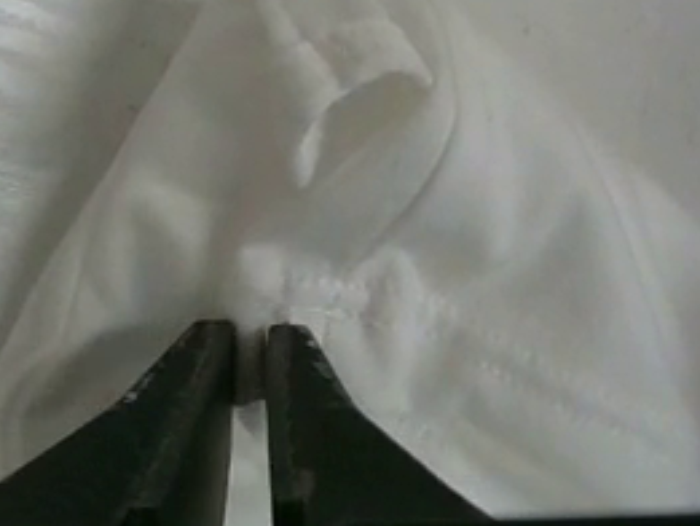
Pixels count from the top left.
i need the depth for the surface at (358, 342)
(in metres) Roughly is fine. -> 0.17 m.
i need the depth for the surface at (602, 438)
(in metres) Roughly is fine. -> 0.21 m.
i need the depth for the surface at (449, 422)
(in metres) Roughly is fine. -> 0.19 m.
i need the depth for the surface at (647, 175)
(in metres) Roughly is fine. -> 0.24 m.
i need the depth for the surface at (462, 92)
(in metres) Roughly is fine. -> 0.17 m.
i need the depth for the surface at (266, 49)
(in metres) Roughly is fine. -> 0.16 m.
